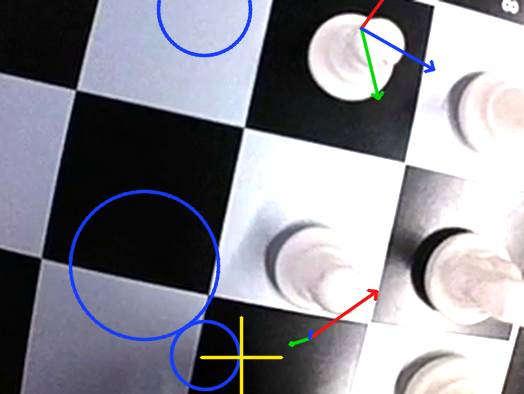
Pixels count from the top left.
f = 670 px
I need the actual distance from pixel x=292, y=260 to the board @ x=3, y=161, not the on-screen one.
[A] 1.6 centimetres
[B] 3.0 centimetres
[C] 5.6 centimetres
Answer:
C
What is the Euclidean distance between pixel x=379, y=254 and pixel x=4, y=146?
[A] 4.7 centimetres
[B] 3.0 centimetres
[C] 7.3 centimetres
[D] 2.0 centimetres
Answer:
C
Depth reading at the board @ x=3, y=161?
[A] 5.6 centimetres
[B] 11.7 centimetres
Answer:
B
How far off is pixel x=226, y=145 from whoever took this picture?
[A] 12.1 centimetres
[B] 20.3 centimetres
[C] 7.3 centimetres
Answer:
A
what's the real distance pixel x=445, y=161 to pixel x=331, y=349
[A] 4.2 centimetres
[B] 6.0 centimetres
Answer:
A
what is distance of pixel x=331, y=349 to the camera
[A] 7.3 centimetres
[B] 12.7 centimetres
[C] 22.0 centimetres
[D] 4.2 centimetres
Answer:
B
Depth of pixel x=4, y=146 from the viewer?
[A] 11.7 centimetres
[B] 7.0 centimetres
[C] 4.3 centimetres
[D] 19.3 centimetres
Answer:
A
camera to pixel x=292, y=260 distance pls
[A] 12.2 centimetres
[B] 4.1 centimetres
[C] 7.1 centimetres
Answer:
A
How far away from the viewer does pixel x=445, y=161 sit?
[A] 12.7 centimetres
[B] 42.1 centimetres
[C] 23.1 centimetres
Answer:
A
